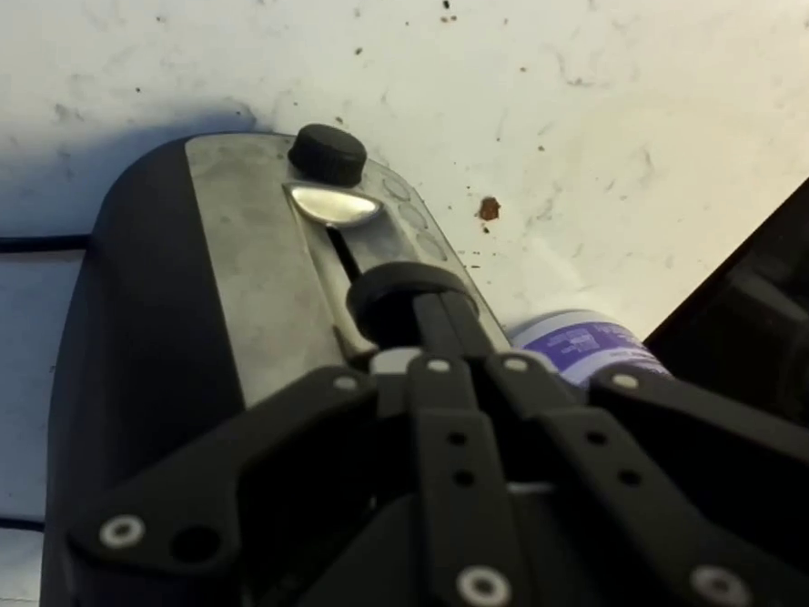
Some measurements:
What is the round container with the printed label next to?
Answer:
It is next to an appliance that looks like a toaster.
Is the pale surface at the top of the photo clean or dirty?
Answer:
Dirty
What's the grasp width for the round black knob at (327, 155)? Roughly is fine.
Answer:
28 mm
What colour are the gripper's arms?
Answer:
Black
